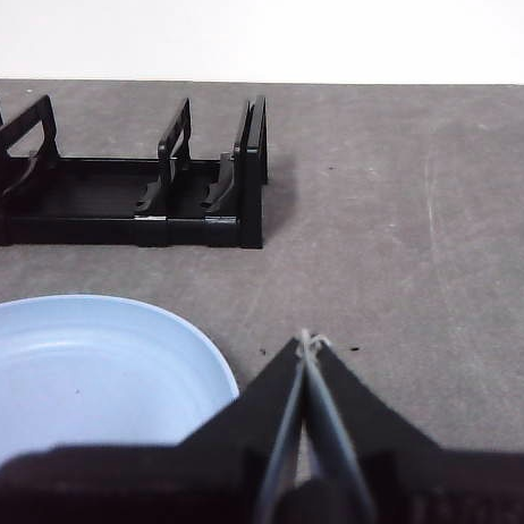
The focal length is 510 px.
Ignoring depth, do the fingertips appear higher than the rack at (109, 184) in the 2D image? no
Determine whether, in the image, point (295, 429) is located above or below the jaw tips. below
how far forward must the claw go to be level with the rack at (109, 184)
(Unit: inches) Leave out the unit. 12.7
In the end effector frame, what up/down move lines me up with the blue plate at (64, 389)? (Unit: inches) 3.5 down
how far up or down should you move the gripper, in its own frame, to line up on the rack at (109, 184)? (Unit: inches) 1.3 down
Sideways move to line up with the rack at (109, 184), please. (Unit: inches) 6.7 to the left
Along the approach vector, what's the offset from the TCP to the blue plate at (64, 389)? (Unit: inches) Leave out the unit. 4.6
